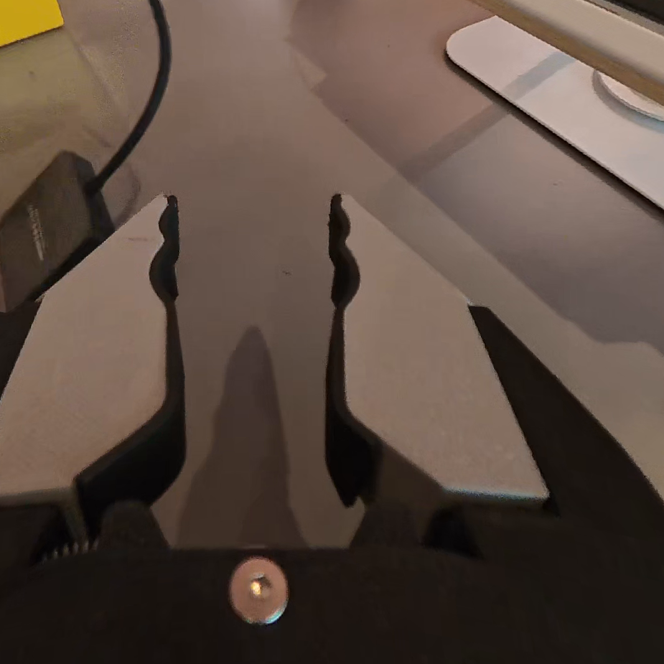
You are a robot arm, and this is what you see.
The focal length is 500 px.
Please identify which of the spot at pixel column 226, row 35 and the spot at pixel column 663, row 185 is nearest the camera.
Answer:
the spot at pixel column 663, row 185
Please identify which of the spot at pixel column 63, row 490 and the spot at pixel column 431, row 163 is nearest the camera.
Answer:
the spot at pixel column 63, row 490
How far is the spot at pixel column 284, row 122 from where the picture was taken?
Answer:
28.2 cm
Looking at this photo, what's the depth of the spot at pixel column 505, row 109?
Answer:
28.9 cm
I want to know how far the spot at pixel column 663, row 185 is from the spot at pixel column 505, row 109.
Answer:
8.7 cm
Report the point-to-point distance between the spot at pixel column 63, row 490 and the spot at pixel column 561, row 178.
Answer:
26.9 cm
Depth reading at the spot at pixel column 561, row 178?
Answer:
26.4 cm
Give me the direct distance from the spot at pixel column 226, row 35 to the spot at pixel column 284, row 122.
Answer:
11.3 cm
